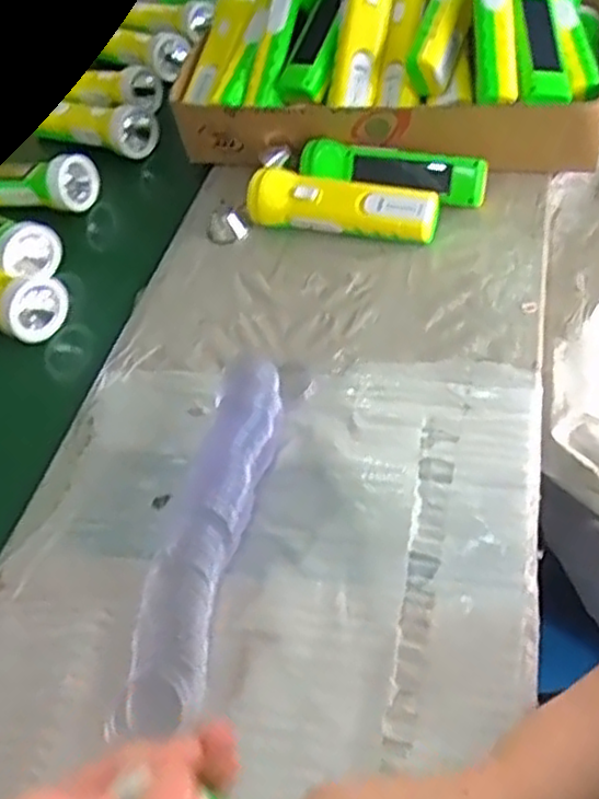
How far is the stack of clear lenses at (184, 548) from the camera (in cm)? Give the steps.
Opposite edges: (255, 358), (146, 737)
Real size ≈ 24.3 cm
Apparent size = √((255 - 146)² + (737 - 358)²) = 394 px
Focal length ≈ 760 px
Depth = focal length × real size / apparent size = 760 × 24.3 / 394 = 46.9 cm
